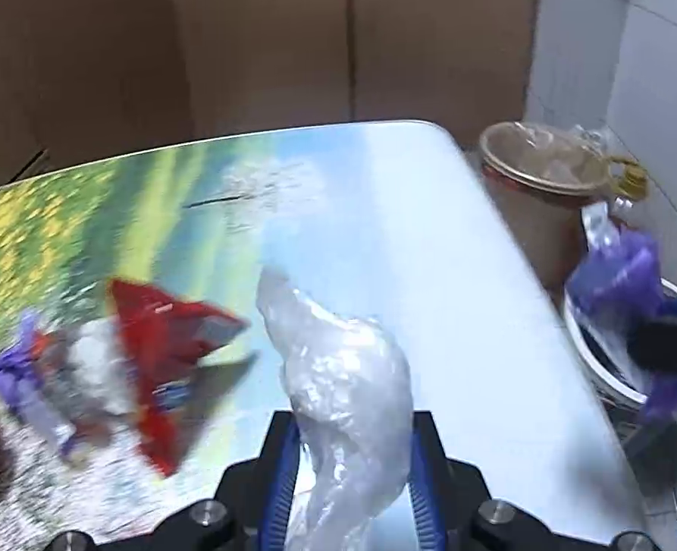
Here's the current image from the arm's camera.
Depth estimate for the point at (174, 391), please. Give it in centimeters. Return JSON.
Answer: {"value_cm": 21.3}
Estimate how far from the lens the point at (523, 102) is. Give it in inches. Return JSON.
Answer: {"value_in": 43.3}
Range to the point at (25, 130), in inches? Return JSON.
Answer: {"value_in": 22.6}
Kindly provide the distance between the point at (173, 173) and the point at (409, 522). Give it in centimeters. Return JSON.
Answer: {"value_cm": 38.2}
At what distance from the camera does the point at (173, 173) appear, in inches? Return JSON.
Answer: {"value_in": 17.2}
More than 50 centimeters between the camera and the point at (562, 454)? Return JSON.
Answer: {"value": false}
